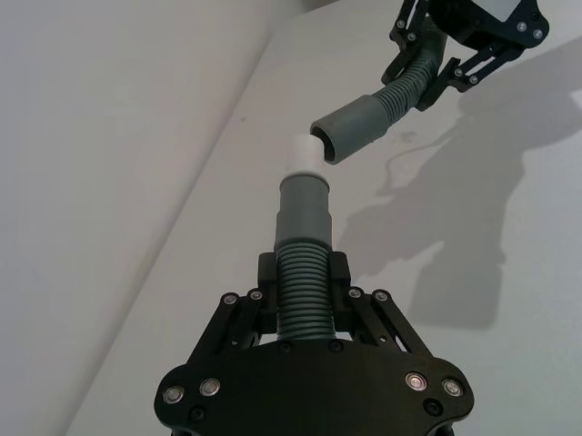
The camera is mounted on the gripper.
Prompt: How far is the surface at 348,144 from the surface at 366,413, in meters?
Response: Approximately 0.130m.

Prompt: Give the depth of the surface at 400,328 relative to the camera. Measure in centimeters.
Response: It's 12.2cm away.

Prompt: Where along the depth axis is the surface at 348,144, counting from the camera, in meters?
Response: The camera is 0.184m from the surface at 348,144.

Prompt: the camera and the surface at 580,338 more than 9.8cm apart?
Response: Yes.

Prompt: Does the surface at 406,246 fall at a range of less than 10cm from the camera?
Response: No.

